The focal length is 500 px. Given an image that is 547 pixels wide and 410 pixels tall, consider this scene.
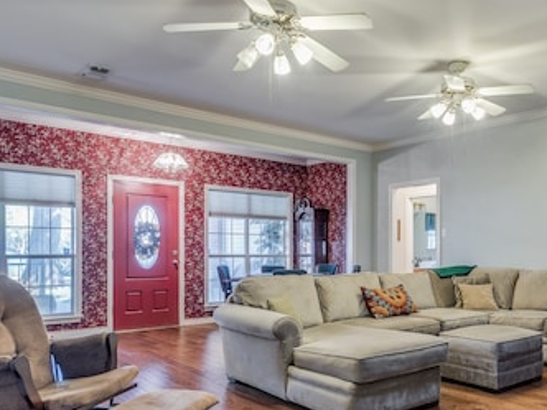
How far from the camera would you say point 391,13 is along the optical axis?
3.24m

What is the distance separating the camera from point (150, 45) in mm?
4003

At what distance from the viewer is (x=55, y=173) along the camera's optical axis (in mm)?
6866

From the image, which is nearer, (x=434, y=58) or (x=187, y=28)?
(x=187, y=28)

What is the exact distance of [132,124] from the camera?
211 inches

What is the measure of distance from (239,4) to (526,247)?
405cm

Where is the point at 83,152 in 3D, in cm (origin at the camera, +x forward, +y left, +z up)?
(705, 240, 67)

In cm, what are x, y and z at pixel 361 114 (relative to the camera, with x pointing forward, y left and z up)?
(566, -103, 103)

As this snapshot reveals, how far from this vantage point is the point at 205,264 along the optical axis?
7916mm

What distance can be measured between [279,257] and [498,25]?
6009 millimetres

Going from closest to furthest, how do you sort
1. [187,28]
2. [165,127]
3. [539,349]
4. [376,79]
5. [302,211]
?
[187,28]
[539,349]
[376,79]
[165,127]
[302,211]

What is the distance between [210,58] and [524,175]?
365 cm

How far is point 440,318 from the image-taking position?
4360 mm

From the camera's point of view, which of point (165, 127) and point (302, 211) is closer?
point (165, 127)

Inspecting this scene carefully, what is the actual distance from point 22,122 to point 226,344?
4234 millimetres

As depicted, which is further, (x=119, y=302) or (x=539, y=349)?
(x=119, y=302)

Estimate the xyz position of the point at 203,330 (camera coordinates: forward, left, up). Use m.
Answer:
(7.13, 0.93, -1.76)

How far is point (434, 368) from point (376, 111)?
313cm

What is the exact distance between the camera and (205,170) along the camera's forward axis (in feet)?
26.1

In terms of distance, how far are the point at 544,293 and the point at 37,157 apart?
20.2ft

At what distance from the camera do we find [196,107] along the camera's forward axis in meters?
5.68

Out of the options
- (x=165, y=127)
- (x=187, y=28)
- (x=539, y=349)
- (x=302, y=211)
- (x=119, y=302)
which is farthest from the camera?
(x=302, y=211)

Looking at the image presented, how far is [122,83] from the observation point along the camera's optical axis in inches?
194
